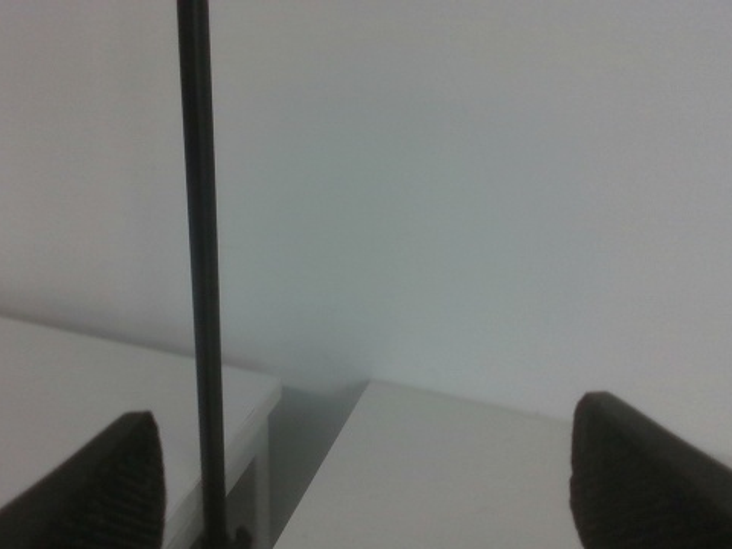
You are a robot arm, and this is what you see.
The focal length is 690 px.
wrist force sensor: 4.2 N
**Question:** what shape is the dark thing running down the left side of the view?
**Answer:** long, thin and straight

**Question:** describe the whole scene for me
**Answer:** Two white, flat-topped surfaces sit against a plain pale wall with a shadowy gap between them. A black upright rod crosses the left part of the view from top to bottom. Blurry dark gripper fingers show in both lower corners.

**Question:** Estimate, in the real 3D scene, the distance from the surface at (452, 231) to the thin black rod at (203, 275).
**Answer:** 10.3 inches

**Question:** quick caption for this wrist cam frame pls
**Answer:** A thin black rod stands upright in front of two white surfaces and a plain pale wall, with dark gripper fingers at the lower corners.

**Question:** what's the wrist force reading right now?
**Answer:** 4.2 N

